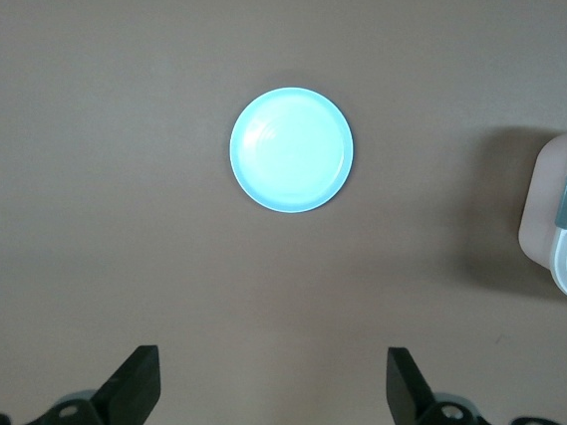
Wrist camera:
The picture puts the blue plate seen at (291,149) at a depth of 0.595 m.
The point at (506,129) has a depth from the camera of 0.568 m.
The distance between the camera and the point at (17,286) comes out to 0.672 m.
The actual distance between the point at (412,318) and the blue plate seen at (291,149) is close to 0.337 m.
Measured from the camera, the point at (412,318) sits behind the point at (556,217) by 0.177 m.
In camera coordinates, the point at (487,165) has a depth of 0.578 m.
